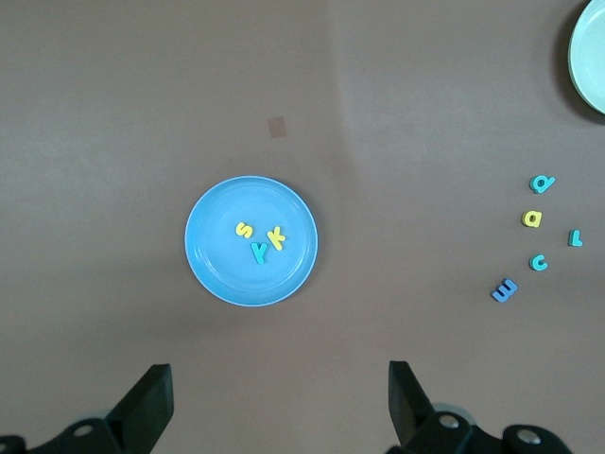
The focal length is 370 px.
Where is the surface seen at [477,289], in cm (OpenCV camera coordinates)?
(27.7, 9.4, 58.5)

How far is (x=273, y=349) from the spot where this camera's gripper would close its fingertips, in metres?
0.450

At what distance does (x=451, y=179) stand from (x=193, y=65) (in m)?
0.423

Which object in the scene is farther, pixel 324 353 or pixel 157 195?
pixel 324 353

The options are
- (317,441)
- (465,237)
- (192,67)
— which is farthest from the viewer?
(317,441)

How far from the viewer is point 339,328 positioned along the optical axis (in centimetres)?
59.0

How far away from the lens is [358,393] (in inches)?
23.80

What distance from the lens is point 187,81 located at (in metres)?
0.538

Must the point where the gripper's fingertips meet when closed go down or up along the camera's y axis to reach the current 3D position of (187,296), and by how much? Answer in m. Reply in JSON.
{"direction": "down", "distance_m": 0.041}

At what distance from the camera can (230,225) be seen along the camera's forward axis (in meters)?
0.559

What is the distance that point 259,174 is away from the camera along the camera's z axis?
558mm

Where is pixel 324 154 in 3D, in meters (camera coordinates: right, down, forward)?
(0.029, -0.116, 0.555)

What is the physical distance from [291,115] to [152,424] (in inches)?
19.00

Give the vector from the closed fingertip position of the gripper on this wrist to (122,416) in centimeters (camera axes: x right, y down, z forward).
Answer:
(-4.7, -0.4, -5.1)

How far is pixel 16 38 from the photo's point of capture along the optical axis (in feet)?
1.732

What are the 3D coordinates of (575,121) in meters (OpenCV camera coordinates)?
(0.411, -0.167, 0.554)

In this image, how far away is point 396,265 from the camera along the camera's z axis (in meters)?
0.578

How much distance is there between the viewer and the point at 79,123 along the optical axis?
54.4 cm

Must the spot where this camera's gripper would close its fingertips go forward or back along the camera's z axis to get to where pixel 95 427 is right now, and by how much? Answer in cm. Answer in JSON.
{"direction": "back", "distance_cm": 6.0}

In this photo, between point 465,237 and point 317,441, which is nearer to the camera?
point 465,237

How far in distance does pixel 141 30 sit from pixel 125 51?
0.125 feet

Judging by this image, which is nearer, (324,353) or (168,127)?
(168,127)

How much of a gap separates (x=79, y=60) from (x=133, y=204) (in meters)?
0.223

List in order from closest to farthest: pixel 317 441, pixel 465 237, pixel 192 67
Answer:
pixel 192 67
pixel 465 237
pixel 317 441

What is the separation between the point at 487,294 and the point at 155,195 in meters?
0.546

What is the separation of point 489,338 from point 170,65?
0.654 m

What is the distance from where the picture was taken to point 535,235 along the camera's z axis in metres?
0.575
